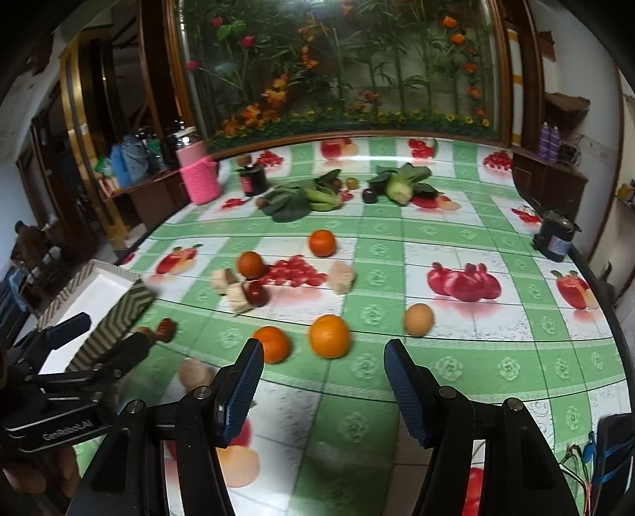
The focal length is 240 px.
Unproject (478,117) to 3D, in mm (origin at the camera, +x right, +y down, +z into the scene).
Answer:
(845, -877, 873)

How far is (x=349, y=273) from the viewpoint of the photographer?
23.9 cm

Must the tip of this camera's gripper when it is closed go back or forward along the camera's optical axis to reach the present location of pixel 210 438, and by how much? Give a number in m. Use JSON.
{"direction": "back", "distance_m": 0.073}

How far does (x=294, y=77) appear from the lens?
918 mm

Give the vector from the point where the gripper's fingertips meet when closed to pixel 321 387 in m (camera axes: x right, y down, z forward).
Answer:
(0.000, 0.042, 0.042)

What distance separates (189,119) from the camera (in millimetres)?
1068

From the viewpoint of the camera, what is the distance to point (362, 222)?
0.339 meters

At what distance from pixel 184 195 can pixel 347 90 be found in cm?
116.1

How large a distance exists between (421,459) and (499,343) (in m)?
0.123

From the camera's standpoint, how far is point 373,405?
6.10 inches

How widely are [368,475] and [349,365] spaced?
8.7cm

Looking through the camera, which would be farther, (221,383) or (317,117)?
(317,117)

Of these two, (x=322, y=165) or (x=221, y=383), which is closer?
(x=221, y=383)

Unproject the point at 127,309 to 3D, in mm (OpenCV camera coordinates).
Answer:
(-239, 34, 236)

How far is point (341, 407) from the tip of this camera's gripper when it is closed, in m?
0.061

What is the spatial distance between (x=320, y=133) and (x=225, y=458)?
1.327 meters

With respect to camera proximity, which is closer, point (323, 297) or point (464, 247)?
point (323, 297)

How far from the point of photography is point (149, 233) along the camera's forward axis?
1.434 feet

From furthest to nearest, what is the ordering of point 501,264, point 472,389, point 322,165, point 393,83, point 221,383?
point 393,83
point 322,165
point 501,264
point 472,389
point 221,383

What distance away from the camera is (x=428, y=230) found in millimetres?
307

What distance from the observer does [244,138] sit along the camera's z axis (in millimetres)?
1173

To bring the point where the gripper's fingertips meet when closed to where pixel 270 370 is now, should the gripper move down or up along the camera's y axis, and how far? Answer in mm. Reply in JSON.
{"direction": "down", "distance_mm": 35}

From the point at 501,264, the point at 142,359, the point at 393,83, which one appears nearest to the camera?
the point at 142,359

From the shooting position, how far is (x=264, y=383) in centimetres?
17.9

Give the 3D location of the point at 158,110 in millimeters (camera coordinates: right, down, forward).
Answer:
(-1033, -1108, 1020)

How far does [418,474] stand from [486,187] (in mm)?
524

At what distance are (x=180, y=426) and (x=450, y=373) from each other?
18.0cm
